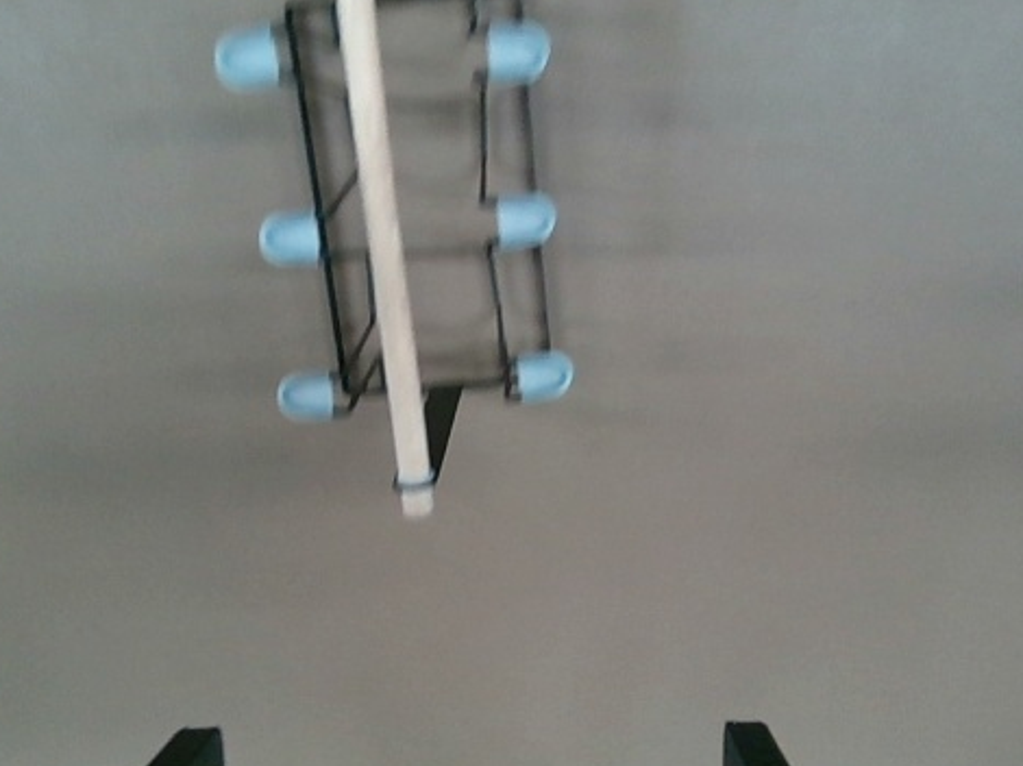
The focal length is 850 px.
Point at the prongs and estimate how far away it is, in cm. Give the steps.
Pixel: (519, 53)
Edge pixels: (486, 53), (549, 53)
Span in pixels = 549 - 486 = 63 px
True span ≈ 2.6 cm
Depth = focal length · true span / span in pixels = 850 · 2.6 / 63 = 35.1 cm
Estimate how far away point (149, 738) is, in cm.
61.5
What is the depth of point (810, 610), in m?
0.590
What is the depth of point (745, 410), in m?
0.542
